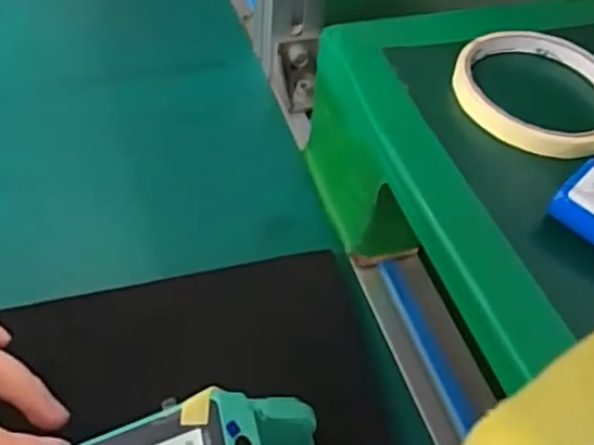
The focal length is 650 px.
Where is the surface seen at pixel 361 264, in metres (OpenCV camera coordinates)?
(0.038, 0.022, 0.381)

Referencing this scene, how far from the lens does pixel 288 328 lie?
14.08 inches

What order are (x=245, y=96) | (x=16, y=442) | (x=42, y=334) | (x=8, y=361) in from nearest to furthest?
(x=16, y=442), (x=8, y=361), (x=42, y=334), (x=245, y=96)

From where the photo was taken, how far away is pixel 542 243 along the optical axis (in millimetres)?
285

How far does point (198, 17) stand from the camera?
0.517m

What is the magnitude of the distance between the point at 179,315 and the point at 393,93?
160 millimetres

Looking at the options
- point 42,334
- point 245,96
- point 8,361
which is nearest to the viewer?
point 8,361

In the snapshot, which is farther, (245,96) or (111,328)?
(245,96)

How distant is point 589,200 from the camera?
0.854ft

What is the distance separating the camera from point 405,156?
0.296 m

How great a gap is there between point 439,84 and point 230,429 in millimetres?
189

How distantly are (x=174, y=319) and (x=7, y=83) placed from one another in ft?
0.771

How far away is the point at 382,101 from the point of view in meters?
0.313

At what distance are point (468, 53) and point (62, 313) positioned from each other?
0.245 m

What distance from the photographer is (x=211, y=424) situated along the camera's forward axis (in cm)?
25.3

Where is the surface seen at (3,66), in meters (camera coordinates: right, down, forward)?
(-0.214, -0.117, 0.483)

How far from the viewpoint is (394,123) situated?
30.6cm

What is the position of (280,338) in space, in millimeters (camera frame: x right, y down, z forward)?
(-7, 58, 355)

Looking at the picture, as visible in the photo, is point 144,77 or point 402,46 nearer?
point 402,46

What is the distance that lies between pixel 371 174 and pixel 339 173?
0.148ft

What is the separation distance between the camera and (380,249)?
37.0 cm

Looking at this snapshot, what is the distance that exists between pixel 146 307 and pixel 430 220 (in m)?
0.160
